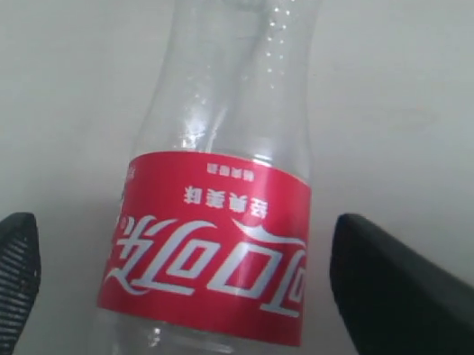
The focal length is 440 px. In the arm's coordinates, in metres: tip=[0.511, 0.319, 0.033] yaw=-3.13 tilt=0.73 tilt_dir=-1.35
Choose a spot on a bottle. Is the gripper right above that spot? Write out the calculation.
Bottle: at (213, 258)
Where the gripper would land: (190, 246)
Gap right in the picture ≈ 0.006 m
Gap up in the picture ≈ -0.003 m
Picture right, in the arm's axes = (cos(yaw), sin(yaw)) = (cos(-3.13), sin(-3.13)) = (-1.000, -0.012)
Picture up, in the arm's axes = (-sin(yaw), cos(yaw)) = (0.012, -1.000)
Move = gap right × picture right + gap up × picture up = 0.006 × (-1.000, -0.012) + (-0.003) × (0.012, -1.000) = (-0.006, 0.003) m
Target = tip + move = (0.511, 0.319) + (-0.006, 0.003) = (0.505, 0.322) m
Length of the move = √((-0.006)² + 0.003²) = 0.007 m
Lined up (within 0.02 m)? 0.007 < 0.02, so yes
